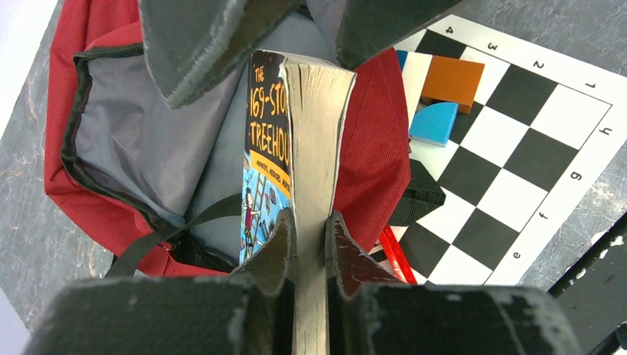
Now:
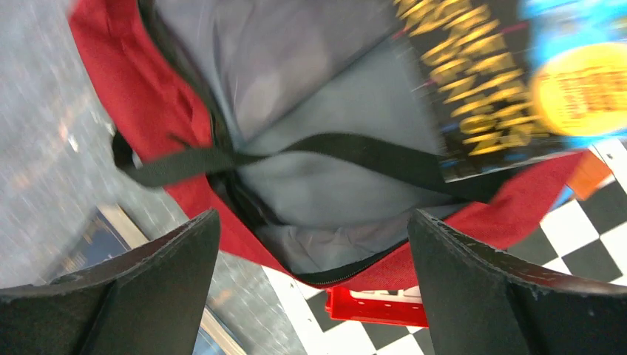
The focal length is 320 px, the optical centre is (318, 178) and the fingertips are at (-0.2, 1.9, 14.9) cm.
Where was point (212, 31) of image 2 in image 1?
[115, 152]
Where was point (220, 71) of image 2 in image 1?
[134, 175]
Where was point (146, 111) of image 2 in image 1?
[120, 229]
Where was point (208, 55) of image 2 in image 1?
[119, 170]
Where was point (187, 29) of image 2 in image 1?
[98, 161]
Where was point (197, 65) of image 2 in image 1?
[116, 181]
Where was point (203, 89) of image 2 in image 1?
[128, 196]
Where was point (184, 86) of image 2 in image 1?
[117, 202]
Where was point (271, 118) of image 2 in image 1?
[190, 188]
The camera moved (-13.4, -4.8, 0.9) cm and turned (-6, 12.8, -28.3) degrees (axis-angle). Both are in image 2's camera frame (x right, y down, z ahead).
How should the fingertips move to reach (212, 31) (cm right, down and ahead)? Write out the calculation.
Same point in image 1: (115, 152)
Lens distortion: small
With the camera's turn undone = (115, 152) rotated by (6, -12.8, 28.3) degrees = (47, -24)
Parallax in x = 47 - 212 = -165 px
Pixels from centre = 47 - 318 = -271 px
Depth = (focal length * move right - pixels from centre * move ahead) / parallax = (320 * (-13.4) - (-271) * 0.9) / (-165) = (-4288 - (-243.9)) / (-165) = -4044.1 / (-165) = 24.5 cm
Right of the camera ~ -8.2 cm
Down from the camera ~ -11.4 cm
From the fingertips = (right, down, depth) - fingertips = (-8.2, -11.4, 24.5) - (-0.2, 1.9, 14.9) = (-8.0, -13.3, 9.6) cm
Would closing now pinch that exact spot? no
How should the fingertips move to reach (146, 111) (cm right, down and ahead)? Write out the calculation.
Same point in image 1: (120, 229)
Lens distortion: small
With the camera's turn undone = (120, 229) rotated by (6, -12.8, 28.3) degrees = (12, 64)
Parallax in x = 12 - 146 = -134 px
Pixels from centre = 12 - 318 = -306 px
Depth = (focal length * move right - pixels from centre * move ahead) / parallax = (320 * (-13.4) - (-306) * 0.9) / (-134) = (-4288 - (-275.4)) / (-134) = -4012.6 / (-134) = 29.9 cm
Right of the camera ~ -16.2 cm
Down from the camera ~ -6.3 cm
From the fingertips = (right, down, depth) - fingertips = (-16.2, -6.3, 29.9) - (-0.2, 1.9, 14.9) = (-16.0, -8.2, 15.0) cm
Would closing now pinch that exact spot? no
